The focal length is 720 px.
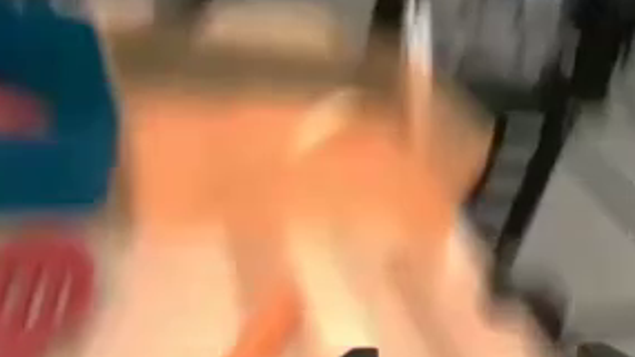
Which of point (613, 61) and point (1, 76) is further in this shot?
point (613, 61)

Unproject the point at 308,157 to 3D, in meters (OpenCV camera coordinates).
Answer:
(-0.005, -0.015, 0.568)

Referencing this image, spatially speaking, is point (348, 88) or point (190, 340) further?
point (348, 88)

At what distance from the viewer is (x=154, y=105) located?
0.600 meters

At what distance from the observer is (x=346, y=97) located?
0.664m

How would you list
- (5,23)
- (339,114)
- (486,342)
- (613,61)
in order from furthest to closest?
(613,61) > (339,114) > (5,23) > (486,342)

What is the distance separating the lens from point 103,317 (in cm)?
39.2

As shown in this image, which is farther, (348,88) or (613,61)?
(613,61)

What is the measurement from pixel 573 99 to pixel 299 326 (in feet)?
1.631

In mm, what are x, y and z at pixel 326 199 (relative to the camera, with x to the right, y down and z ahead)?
(8, 16, 527)

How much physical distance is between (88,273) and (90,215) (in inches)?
2.40

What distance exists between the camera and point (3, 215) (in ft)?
1.456

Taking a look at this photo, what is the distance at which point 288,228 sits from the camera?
493 millimetres

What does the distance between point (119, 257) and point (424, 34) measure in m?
0.348

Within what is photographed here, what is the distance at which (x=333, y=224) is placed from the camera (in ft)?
1.666

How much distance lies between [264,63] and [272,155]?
10.6 cm

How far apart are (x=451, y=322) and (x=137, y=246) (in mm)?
196

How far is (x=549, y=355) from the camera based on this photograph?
1.402ft

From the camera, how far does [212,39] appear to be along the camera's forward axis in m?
0.608

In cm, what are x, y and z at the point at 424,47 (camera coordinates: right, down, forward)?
(9.7, -11.5, 65.0)

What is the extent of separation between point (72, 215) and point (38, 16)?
0.587 feet

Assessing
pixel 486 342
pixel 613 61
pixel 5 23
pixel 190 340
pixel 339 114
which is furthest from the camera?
pixel 613 61

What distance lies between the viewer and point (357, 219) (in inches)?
20.42
